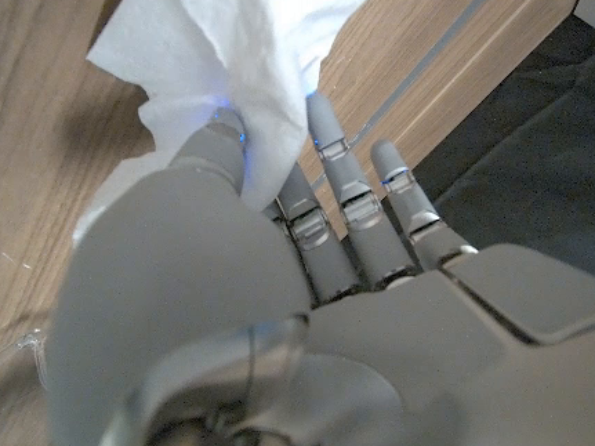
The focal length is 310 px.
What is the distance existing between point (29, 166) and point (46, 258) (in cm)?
7.5

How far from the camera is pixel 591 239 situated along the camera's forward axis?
1.399 feet

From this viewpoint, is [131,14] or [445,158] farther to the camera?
[445,158]

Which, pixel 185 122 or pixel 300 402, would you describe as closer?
pixel 300 402

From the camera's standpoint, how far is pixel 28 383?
0.310 metres

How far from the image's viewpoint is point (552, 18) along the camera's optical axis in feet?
1.379

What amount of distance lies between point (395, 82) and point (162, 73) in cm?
23.5

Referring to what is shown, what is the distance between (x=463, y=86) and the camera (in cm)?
41.0

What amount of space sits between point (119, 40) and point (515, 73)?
0.563m

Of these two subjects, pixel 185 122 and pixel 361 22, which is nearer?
pixel 185 122

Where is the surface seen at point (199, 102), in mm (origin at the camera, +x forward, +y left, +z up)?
(139, 44, 49)

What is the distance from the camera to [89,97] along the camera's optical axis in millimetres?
148

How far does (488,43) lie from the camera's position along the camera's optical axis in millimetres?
359

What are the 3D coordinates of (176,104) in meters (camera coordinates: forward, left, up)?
(0.143, 0.056, 0.050)

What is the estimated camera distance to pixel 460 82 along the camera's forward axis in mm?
394

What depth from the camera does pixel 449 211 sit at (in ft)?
1.726

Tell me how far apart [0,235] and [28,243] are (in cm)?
1.6
